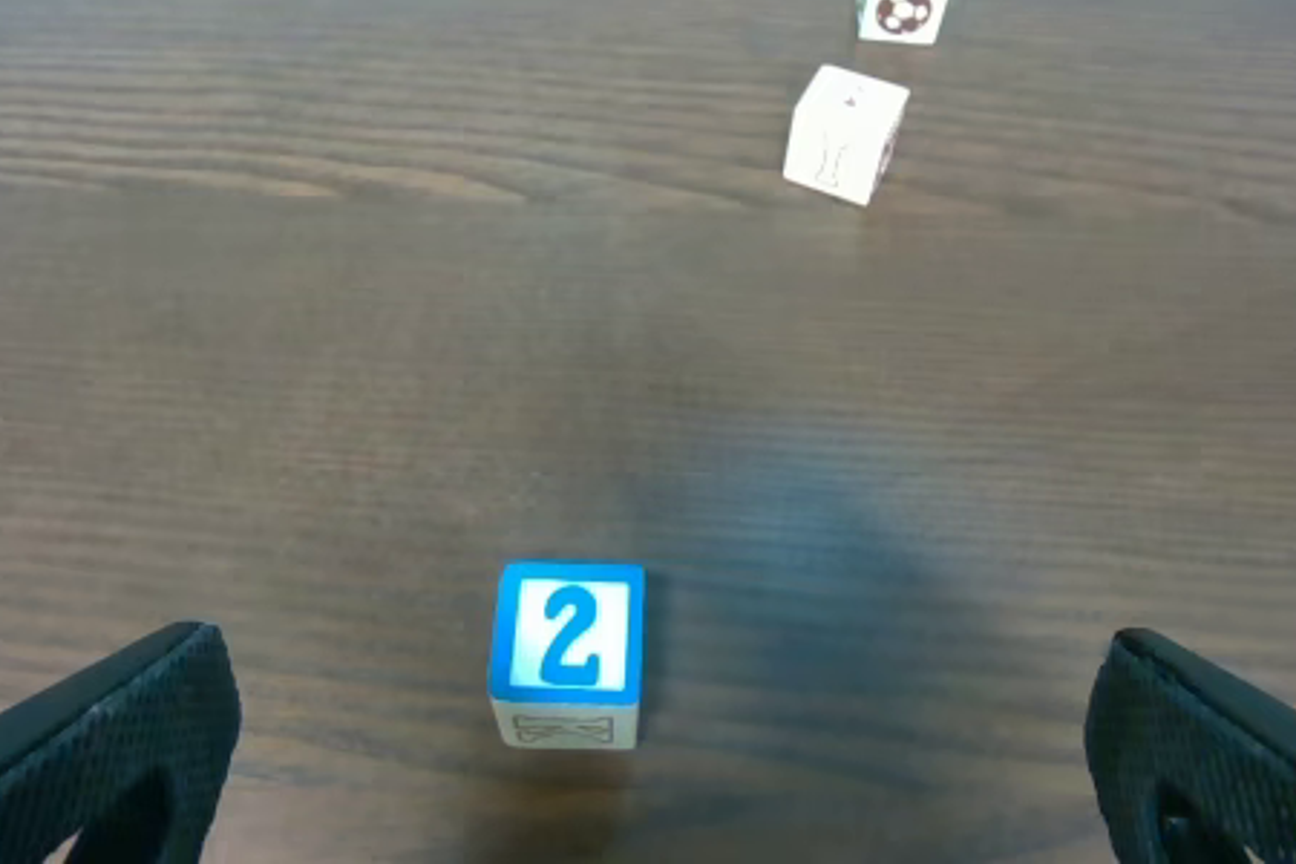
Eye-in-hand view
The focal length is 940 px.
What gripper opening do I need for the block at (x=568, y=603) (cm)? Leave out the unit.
2.9
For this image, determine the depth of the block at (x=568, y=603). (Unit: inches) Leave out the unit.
7.5
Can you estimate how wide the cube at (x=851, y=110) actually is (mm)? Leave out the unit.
33
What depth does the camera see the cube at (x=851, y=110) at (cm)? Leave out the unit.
29.7
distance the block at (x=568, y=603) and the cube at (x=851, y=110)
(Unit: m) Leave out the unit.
0.184
